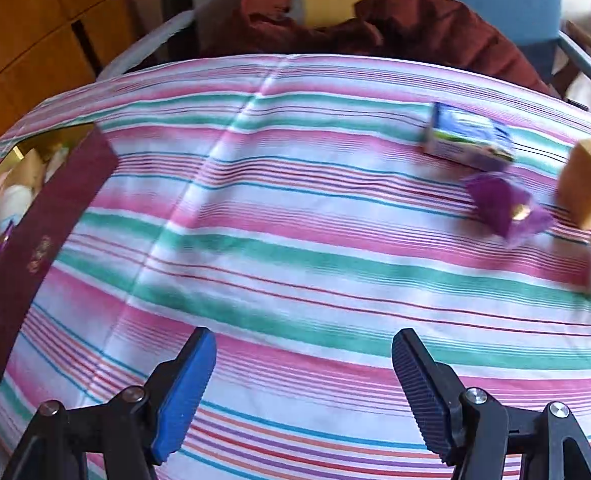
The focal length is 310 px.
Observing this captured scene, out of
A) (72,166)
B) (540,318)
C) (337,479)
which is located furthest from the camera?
(72,166)

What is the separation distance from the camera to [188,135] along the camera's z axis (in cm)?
28.3

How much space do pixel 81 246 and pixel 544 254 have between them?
0.369 meters

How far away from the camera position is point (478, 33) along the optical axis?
36.4 cm

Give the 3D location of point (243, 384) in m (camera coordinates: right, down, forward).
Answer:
(-0.027, 0.075, 0.149)

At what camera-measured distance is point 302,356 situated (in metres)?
0.155

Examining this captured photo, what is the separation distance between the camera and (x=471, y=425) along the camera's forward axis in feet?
0.195

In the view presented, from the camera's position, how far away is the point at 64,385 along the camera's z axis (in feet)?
0.500

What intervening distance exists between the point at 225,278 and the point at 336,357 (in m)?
0.082

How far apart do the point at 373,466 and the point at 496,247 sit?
0.157 m

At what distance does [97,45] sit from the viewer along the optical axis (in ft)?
2.865

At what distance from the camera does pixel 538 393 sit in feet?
0.395

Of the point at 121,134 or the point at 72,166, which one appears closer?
the point at 72,166

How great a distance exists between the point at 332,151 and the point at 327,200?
5.1cm

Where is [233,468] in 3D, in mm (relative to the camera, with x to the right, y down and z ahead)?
(-32, 114, 122)

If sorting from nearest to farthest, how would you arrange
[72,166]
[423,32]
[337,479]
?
[337,479] < [72,166] < [423,32]

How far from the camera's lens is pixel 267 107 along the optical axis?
29.3 cm

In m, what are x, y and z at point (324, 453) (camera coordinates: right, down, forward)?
(0.013, 0.103, 0.124)

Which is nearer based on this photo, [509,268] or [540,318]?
[540,318]

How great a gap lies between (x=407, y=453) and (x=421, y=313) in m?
0.078

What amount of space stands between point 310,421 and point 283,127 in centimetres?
23.3

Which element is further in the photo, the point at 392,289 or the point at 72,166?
the point at 72,166

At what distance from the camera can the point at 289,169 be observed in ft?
0.765
